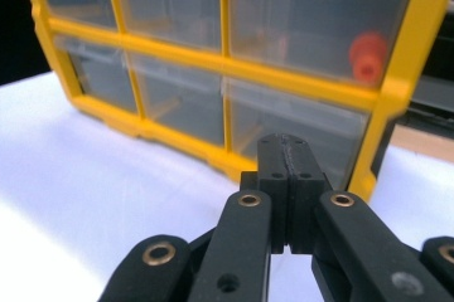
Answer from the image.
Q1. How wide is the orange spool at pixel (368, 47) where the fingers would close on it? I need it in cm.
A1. 2.0 cm

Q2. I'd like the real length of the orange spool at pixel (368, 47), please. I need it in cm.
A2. 3.0 cm

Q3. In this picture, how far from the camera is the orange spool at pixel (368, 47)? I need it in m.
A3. 0.168 m

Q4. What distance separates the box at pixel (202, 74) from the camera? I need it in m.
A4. 0.233 m

